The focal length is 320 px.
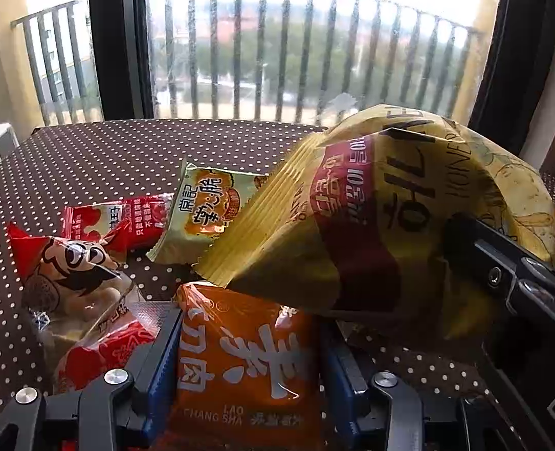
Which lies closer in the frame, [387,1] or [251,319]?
[251,319]

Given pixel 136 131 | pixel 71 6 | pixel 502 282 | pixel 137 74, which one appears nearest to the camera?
pixel 502 282

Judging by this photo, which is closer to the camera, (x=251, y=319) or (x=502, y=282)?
(x=502, y=282)

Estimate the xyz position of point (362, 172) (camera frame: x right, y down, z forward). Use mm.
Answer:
(26, -16, 93)

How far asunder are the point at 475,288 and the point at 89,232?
245mm

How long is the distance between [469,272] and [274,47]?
21.44 inches

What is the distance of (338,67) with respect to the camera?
54.3 cm

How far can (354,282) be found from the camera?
0.093 m

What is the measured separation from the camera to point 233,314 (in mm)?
101

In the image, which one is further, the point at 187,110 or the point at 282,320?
the point at 187,110

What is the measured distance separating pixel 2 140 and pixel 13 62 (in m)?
0.981

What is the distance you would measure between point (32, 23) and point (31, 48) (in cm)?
18.3

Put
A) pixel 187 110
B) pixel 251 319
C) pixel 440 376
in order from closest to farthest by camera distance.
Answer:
pixel 251 319
pixel 440 376
pixel 187 110

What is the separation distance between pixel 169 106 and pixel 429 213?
59.2cm

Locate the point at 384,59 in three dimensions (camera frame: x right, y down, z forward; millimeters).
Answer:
(213, -321, 529)

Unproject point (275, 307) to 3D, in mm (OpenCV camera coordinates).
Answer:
(0, 28, 106)

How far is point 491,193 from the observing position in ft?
0.306

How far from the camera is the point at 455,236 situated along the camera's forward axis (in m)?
0.093

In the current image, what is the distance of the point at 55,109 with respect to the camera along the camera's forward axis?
1.735 meters

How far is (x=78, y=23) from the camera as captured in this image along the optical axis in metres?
1.355

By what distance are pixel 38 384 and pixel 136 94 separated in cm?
49.3

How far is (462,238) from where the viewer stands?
92 millimetres

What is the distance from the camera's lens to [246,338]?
9.7 centimetres
